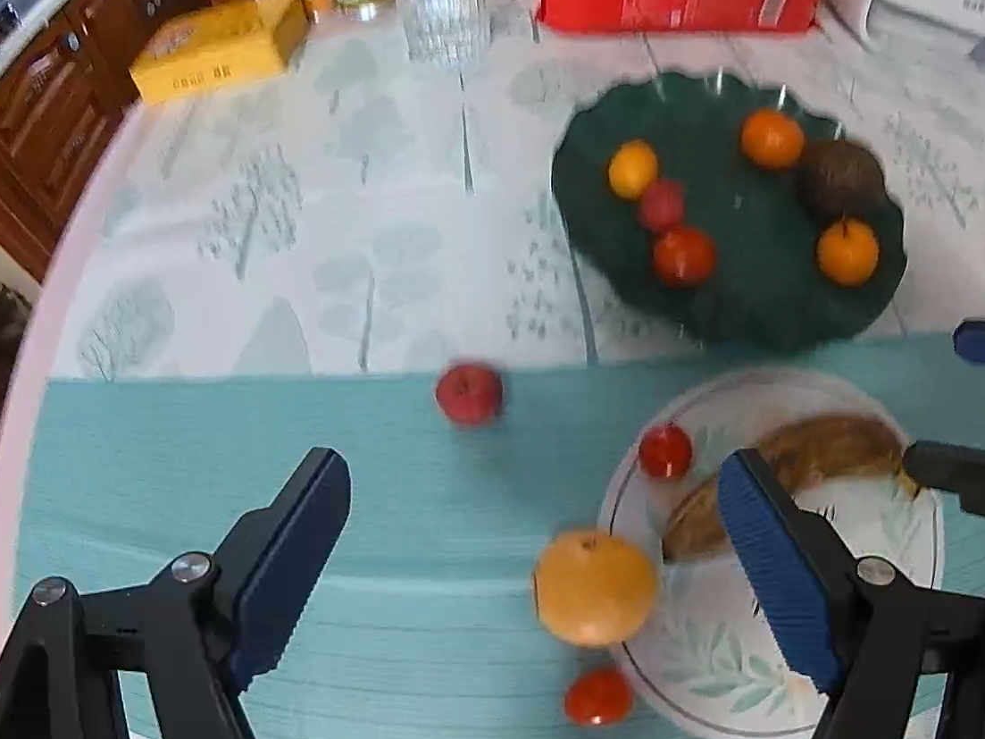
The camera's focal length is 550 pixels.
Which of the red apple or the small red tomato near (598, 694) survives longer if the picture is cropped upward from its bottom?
the red apple
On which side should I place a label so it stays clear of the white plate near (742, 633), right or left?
left
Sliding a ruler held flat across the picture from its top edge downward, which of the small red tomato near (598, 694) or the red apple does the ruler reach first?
the red apple
